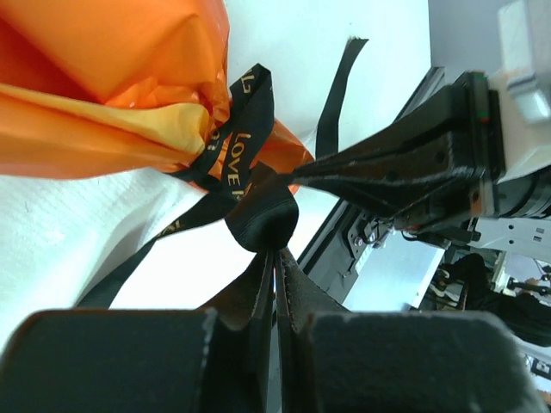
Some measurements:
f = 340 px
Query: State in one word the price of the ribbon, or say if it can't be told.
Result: Unknown
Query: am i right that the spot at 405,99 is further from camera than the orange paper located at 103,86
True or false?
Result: True
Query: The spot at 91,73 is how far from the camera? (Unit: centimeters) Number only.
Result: 13.2
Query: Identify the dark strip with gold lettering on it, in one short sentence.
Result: It is a black ribbon with gold lettering printed on it.
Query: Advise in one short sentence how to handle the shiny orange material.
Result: Grip it gently so the thin material doesn't tear or crumple.
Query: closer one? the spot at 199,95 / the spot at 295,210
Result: spot at 295,210
